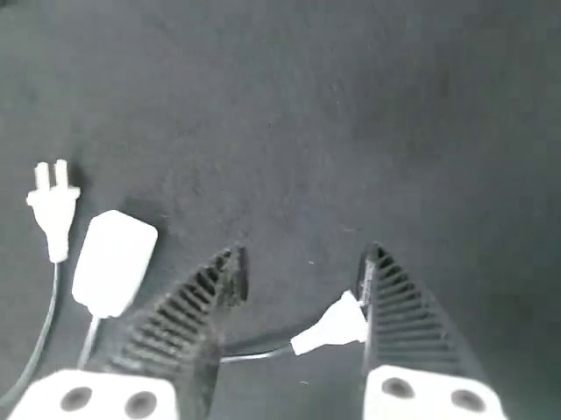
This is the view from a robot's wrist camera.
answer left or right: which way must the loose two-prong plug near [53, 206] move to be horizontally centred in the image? Right.
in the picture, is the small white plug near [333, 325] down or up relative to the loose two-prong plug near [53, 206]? Down.
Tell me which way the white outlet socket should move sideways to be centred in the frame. Right.
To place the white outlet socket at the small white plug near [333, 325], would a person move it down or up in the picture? Down.
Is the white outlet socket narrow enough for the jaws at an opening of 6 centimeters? Yes.
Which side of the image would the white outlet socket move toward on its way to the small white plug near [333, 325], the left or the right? Right.
